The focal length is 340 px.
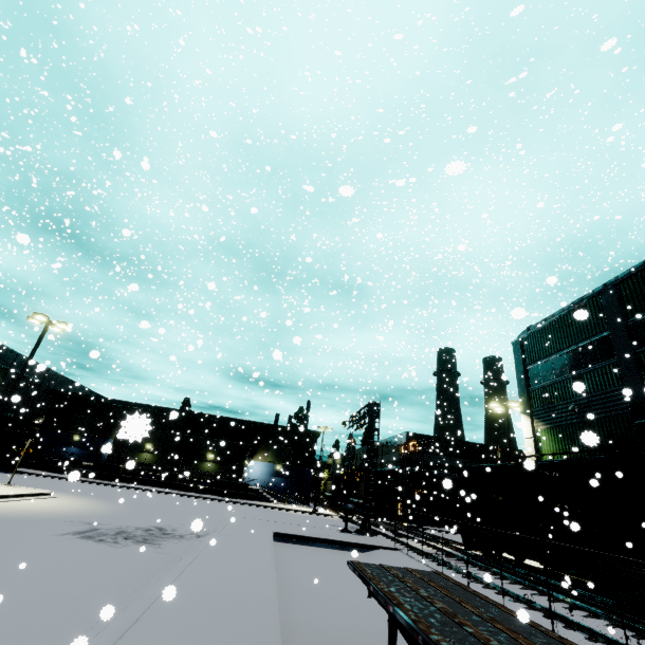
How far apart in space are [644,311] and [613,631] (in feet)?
50.3

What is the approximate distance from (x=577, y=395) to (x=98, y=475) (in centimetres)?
4653

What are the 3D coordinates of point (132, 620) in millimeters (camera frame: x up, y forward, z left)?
(-5079, 5718, 3233)

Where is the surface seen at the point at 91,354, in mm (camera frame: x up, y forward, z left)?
(-666, 6796, 4658)

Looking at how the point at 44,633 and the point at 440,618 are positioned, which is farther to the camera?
the point at 44,633

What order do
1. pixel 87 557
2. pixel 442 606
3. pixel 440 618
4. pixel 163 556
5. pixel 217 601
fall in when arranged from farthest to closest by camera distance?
pixel 163 556 → pixel 87 557 → pixel 217 601 → pixel 442 606 → pixel 440 618

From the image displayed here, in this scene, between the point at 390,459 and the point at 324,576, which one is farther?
the point at 390,459

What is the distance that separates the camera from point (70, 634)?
558cm

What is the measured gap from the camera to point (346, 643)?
7292mm

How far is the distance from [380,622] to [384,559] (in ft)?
27.6

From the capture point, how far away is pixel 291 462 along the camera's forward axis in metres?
53.0

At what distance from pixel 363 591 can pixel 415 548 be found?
917cm

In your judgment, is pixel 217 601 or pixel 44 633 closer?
pixel 44 633

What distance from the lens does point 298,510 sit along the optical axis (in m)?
37.3

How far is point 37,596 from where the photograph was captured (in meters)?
6.84

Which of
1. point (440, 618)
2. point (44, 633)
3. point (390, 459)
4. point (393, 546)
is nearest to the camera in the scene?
point (440, 618)

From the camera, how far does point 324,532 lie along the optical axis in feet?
69.8

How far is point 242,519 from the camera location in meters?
21.7

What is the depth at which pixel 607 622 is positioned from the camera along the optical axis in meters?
10.2

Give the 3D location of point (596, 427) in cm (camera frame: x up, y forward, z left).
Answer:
(-591, 1890, -1530)

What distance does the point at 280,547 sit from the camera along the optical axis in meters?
17.1

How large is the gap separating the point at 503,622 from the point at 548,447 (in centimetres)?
2157

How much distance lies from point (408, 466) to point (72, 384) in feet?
210
